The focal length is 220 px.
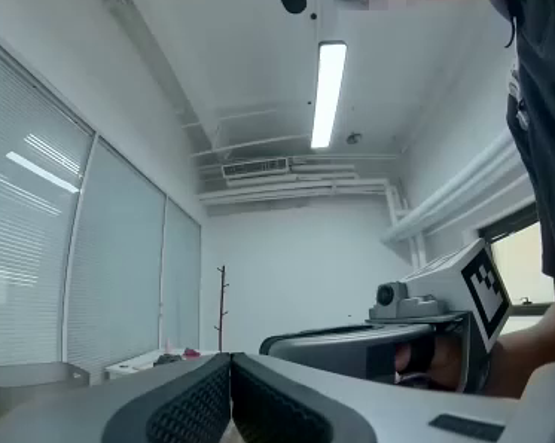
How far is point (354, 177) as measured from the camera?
10.731 feet

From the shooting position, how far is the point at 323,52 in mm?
1495

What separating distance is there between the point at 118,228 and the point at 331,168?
2.802 m

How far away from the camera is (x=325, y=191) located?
10.962 feet

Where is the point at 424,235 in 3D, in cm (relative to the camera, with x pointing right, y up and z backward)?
(206.2, -15.9, -300.7)

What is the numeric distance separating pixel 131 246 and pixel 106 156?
2.448ft

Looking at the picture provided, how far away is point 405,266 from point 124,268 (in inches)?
140.70

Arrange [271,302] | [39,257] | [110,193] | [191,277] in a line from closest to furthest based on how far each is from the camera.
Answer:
1. [39,257]
2. [110,193]
3. [191,277]
4. [271,302]

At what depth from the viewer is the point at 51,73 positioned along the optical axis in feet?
2.674

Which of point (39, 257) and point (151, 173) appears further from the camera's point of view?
point (151, 173)

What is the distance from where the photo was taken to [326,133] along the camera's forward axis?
7.684ft

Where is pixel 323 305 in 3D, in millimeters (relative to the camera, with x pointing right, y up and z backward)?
(657, -1132, -2996)

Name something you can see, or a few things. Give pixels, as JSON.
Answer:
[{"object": "basket", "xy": [33, 388]}]

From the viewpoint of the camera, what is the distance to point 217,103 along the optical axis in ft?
8.322

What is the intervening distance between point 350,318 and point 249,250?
172.0 cm

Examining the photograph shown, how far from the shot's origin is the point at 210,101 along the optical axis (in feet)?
8.054

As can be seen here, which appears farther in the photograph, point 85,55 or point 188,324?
point 188,324

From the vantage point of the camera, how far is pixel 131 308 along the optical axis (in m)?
1.460
